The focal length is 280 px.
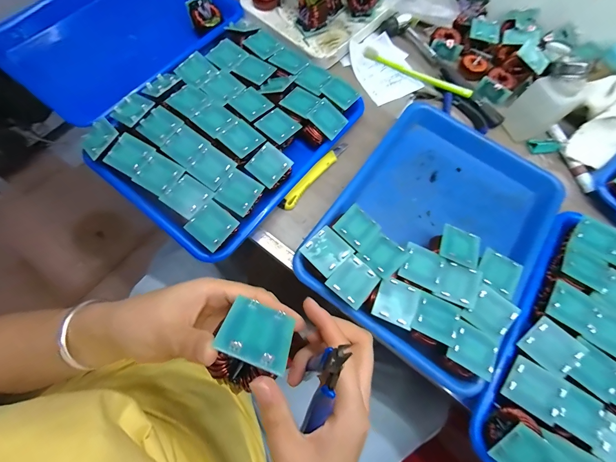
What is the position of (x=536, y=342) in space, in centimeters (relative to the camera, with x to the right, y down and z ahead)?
(24.7, 12.1, 30.1)

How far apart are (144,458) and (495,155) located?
543mm

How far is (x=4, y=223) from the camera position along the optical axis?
1.170m

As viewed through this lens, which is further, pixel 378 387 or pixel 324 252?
pixel 378 387

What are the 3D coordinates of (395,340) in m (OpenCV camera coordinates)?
(0.098, 0.122, 0.310)

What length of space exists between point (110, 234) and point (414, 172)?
135.1cm

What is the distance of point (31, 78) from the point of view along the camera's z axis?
0.490m

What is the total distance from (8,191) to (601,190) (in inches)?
72.13

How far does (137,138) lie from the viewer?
0.351 m

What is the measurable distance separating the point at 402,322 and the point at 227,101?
357 millimetres

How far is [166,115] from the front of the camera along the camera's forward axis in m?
0.370

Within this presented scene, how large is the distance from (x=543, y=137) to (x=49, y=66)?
86.2cm

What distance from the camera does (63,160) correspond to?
4.007 feet

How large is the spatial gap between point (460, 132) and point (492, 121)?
0.242 ft

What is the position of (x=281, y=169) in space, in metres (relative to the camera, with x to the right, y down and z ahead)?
(-0.033, -0.077, 0.347)

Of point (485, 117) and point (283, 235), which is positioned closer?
point (283, 235)

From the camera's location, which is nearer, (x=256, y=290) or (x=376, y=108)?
(x=256, y=290)

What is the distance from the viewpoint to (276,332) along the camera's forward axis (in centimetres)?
18.2

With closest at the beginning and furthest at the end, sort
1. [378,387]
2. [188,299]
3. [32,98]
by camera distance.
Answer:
[188,299] < [378,387] < [32,98]

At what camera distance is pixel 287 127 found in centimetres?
37.2

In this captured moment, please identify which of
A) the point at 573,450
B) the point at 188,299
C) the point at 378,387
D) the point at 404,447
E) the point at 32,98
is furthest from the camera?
the point at 32,98

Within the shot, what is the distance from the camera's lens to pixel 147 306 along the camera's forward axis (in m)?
0.195

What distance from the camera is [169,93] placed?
0.376 metres
